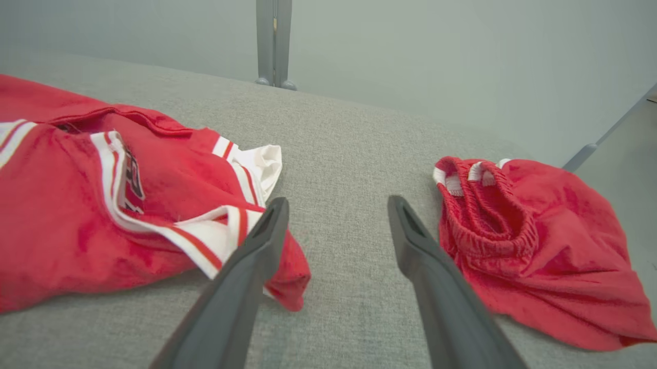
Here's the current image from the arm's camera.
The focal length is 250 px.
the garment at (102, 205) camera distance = 13.6 cm
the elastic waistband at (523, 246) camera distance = 15.3 cm
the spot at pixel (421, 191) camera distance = 24.3 cm
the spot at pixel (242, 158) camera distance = 19.8 cm
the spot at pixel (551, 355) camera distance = 16.0 cm
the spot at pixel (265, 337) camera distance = 14.0 cm
